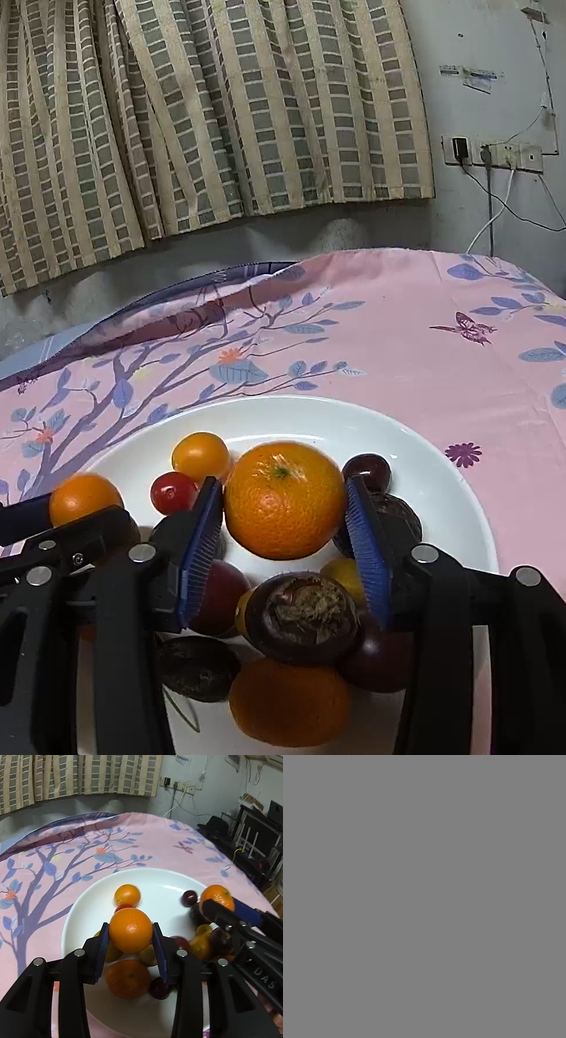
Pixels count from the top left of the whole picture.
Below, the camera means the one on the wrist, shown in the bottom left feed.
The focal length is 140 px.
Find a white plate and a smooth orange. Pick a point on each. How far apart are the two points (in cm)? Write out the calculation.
White plate: at (77, 915), depth ~ 16.6 cm
Smooth orange: at (130, 933), depth ~ 9.9 cm
Difference in the image plane ~ 6.6 cm
Depth difference = 16.6 - 9.9 = 6.7 cm
Total distance = sqrt(difference in the image plane**2 + depth difference**2) = sqrt(6.6**2 + 6.7**2) = 9.4 cm
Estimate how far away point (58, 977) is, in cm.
6.2
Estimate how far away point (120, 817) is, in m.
0.43
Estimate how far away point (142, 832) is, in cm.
45.2
